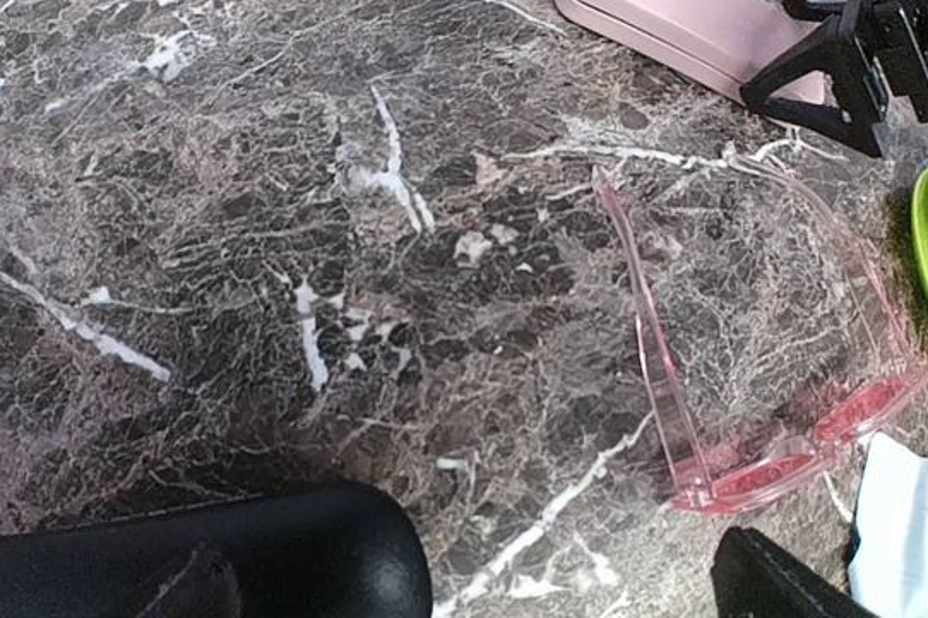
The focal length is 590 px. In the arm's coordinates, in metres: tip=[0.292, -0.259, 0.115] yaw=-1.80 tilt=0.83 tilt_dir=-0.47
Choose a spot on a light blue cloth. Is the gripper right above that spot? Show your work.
Light blue cloth: at (911, 569)
Spot straight below the gripper: (413, 540)
Error right in the picture ≈ 0.267 m
Error up in the picture ≈ -0.056 m
Picture right, in the arm's axes = (cos(yaw), sin(yaw)) = (cos(-1.80), sin(-1.80)) = (-0.227, -0.974)
Picture up, in the arm's axes = (-sin(yaw), cos(yaw)) = (0.974, -0.227)
Move = error right × picture right + error up × picture up = 0.267 × (-0.227, -0.974) + (-0.056) × (0.974, -0.227) = (-0.115, -0.247) m
Target = tip + move = (0.292, -0.259) + (-0.115, -0.247) = (0.177, -0.506) m
Distance to move = √((-0.115)² + (-0.247)²) = 0.272 m
Lined up (within 0.02 m)? 0.272 ≥ 0.02, so no
